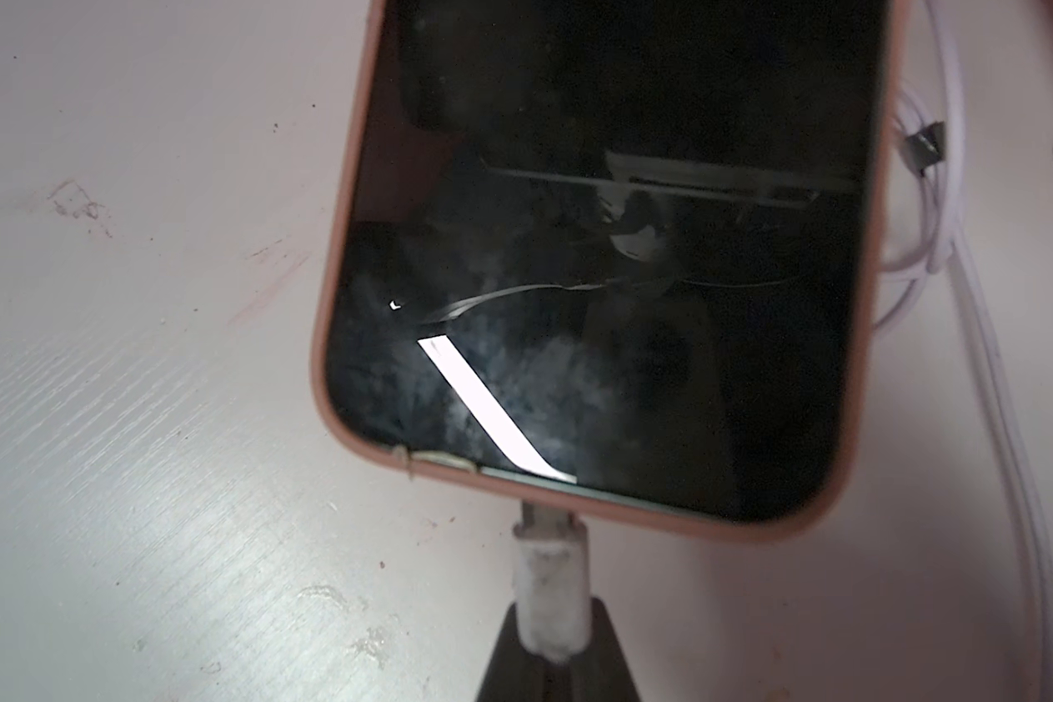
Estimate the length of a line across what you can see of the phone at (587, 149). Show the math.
Actual size ~ 7.6 cm
Endpoints: (352, 119), (878, 186)
Size in pixels = sqrt((878 - 352)**2 + (186 - 119)**2) = 530 px
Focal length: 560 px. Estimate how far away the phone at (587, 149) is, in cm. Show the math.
Depth = focal length * actual size / size in pixels = 560 * 7.6 / 530 = 8.0 cm
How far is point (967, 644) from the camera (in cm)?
19.2
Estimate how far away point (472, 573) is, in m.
0.184
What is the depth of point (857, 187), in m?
0.075
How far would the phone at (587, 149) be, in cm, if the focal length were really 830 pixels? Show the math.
Depth = focal length * actual size / size in pixels = 830 * 7.6 / 530 = 11.9 cm
